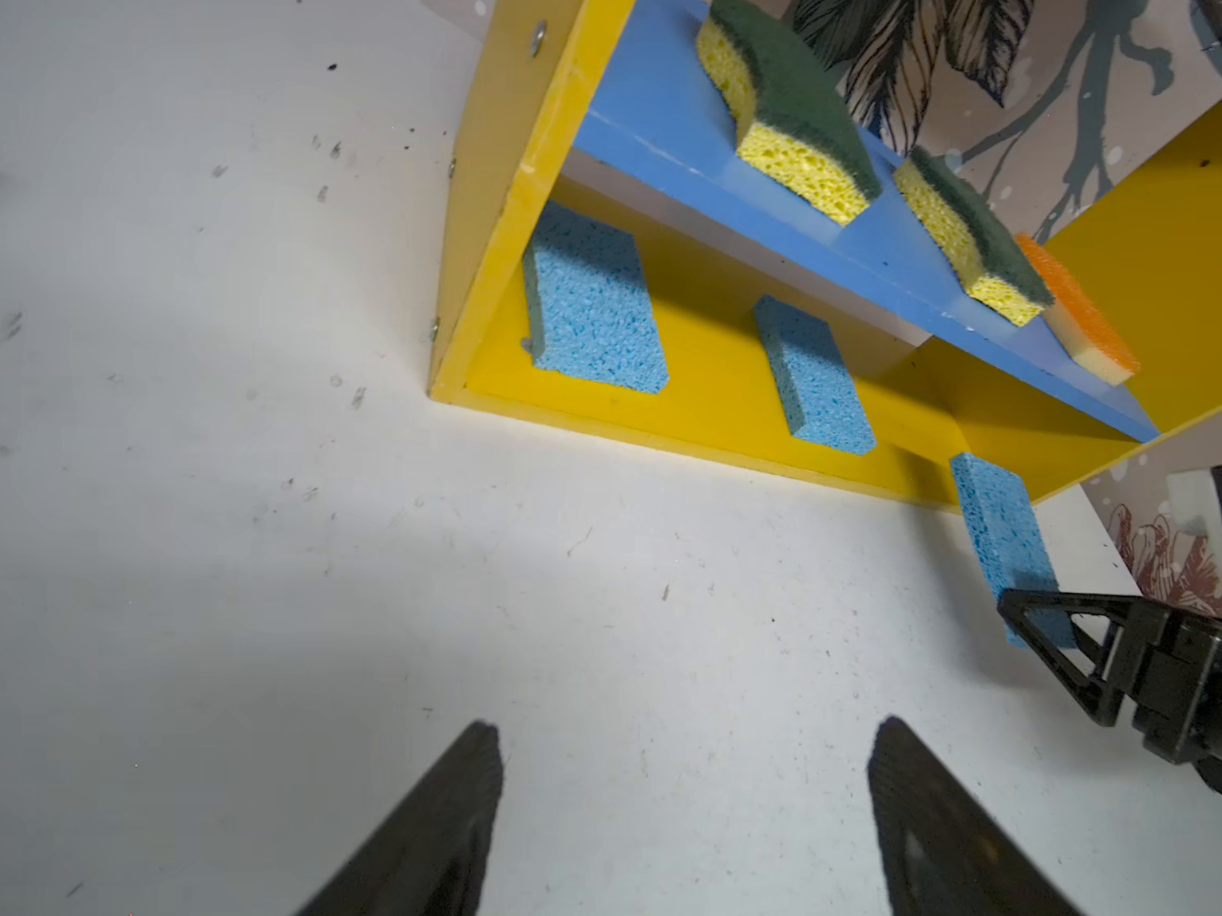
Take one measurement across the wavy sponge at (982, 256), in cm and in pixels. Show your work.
Physical size ~ 12.1 cm
Edge pixels: (909, 155), (1029, 320)
Size in the image = sqrt((1029 - 909)**2 + (320 - 155)**2) = 204 px
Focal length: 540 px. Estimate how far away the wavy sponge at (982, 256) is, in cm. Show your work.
Depth = focal length * physical size / size in the image = 540 * 12.1 / 204 = 32.0 cm
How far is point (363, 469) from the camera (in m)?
0.213
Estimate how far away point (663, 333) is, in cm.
35.2
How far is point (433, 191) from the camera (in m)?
0.318
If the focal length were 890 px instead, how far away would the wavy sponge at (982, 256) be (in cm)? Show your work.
Depth = focal length * physical size / size in the image = 890 * 12.1 / 204 = 52.8 cm
